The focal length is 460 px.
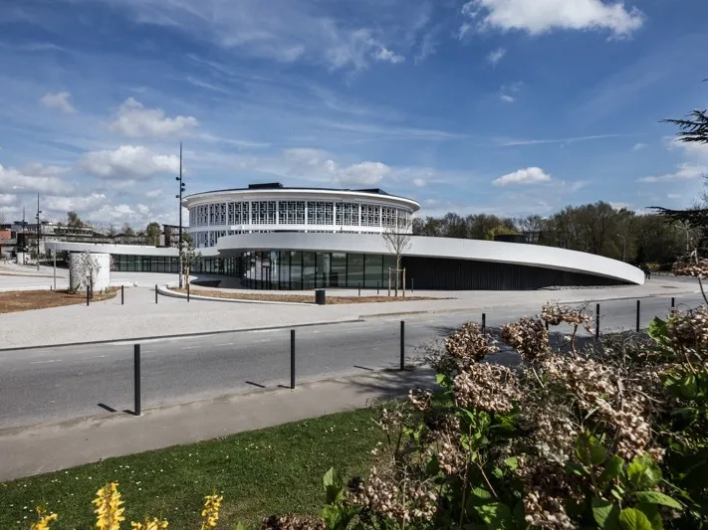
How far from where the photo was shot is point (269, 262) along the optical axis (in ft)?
128

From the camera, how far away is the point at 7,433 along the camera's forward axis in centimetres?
677

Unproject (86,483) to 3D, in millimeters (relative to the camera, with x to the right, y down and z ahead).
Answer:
(-3019, 2468, 5075)

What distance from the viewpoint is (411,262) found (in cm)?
3928

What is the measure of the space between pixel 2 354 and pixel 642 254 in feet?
273

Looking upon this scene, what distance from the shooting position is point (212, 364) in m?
11.5

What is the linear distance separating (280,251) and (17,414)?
31261mm

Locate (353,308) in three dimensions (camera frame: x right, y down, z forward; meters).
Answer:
(-0.07, 2.24, 23.43)

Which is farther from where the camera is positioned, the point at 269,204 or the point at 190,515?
the point at 269,204

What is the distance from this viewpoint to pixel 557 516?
124 centimetres

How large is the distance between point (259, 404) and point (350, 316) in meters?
12.6

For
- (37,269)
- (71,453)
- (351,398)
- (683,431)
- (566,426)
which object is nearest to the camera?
(566,426)

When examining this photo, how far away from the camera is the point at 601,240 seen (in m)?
76.7

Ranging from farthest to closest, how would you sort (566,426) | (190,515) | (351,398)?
(351,398)
(190,515)
(566,426)

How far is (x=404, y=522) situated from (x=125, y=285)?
44058 millimetres

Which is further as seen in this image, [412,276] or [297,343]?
[412,276]

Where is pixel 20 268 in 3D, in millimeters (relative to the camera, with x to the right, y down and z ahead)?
(-52748, 638, 70860)

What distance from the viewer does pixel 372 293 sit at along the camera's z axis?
33816 millimetres

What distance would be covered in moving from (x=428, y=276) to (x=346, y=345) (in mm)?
25862

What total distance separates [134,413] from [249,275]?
36.8 m

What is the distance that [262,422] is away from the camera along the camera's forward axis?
7259 millimetres

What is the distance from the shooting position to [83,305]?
24.1m

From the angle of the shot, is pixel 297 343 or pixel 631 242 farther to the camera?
pixel 631 242
